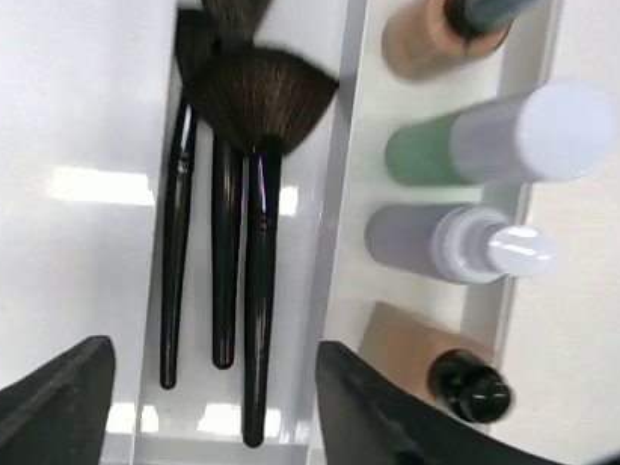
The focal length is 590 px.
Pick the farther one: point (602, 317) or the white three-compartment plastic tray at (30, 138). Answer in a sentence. Measured from the camera, the farther of point (602, 317) and the white three-compartment plastic tray at (30, 138) is point (602, 317).
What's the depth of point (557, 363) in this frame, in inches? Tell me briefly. The camera is separated from point (557, 363) by 12.8in.
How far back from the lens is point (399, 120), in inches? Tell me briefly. From the lens, point (399, 120) is about 11.7in away.
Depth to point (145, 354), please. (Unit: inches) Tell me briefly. The range from the camera to point (145, 354) is 10.8in.
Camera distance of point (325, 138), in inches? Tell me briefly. In camera coordinates, point (325, 138) has a depth of 11.4in.
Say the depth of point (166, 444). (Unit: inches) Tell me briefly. The camera sees point (166, 444) at a depth of 11.0in.
